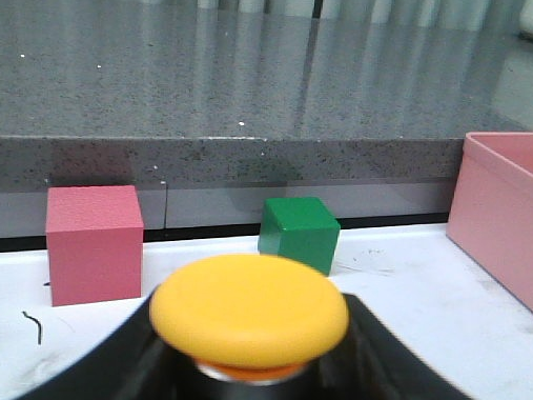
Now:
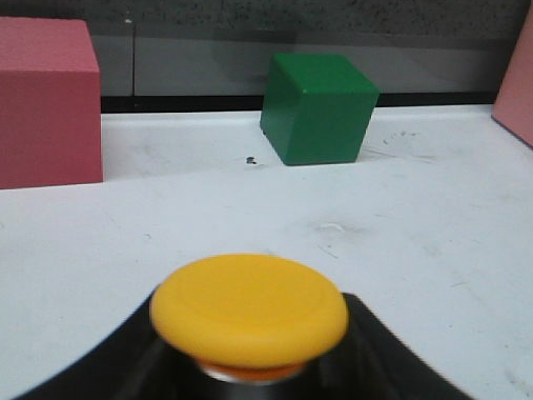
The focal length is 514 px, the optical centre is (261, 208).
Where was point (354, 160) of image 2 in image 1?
[328, 275]
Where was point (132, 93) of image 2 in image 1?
[164, 226]
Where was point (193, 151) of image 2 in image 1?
hidden
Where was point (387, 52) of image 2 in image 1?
[355, 190]
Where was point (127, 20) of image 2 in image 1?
[162, 182]
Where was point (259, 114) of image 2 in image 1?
[257, 238]
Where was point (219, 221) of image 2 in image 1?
hidden
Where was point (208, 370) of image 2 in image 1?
moved
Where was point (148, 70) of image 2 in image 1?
[176, 211]
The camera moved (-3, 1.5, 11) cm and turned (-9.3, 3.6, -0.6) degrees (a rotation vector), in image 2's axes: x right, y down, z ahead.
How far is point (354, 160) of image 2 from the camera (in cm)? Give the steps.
Match in image 1: (328, 275)
Lens distortion: small
Corrected for the turn = (328, 275) rotated by (9.3, -3.6, 0.6) degrees = (295, 192)
Disparity in x = 295 - 354 = -59 px
Pixels from centre = 295 - 261 = 34 px
Depth = (focal length × move right - pixels from centre × move ahead) / disparity = (514 × (-3) - 34 × 11) / (-59) = (-1542 - 374) / (-59) = -1916 / (-59) = 32.5 cm
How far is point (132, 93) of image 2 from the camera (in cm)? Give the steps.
Match in image 1: (164, 226)
Lens distortion: small
Corrected for the turn = (164, 226) rotated by (9.3, -3.6, 0.6) degrees = (129, 141)
Disparity in y = 141 - 93 = 48 px
Pixels from centre = 141 - 208 = -67 px
Depth = (focal length × move down - pixels from centre × move ahead) / disparity = (514 × 1.5 - (-67) × 11) / 48 = (771 - (-737)) / 48 = 1508 / 48 = 31.4 cm
